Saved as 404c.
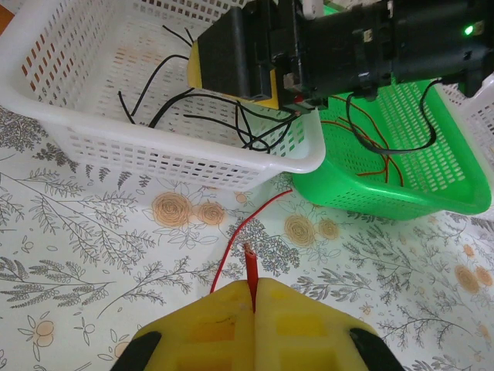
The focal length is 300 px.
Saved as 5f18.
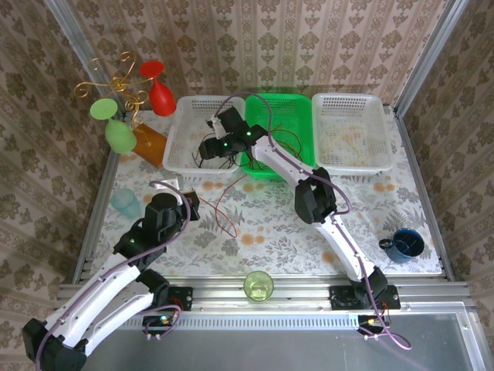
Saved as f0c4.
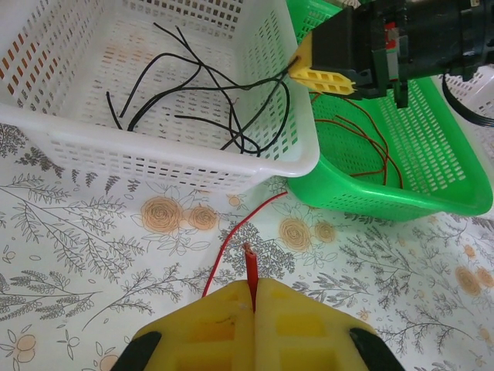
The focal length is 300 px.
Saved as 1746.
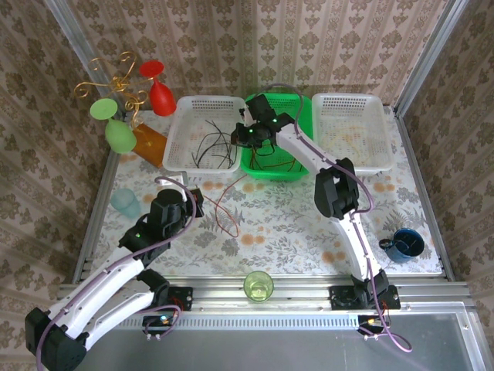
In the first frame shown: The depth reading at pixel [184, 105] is 384 millimetres.
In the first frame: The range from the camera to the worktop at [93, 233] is 265 millimetres.
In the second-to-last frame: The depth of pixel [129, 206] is 288 millimetres.
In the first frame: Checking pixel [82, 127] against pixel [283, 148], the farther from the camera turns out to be pixel [283, 148].
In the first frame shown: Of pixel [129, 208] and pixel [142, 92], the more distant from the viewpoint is pixel [142, 92].
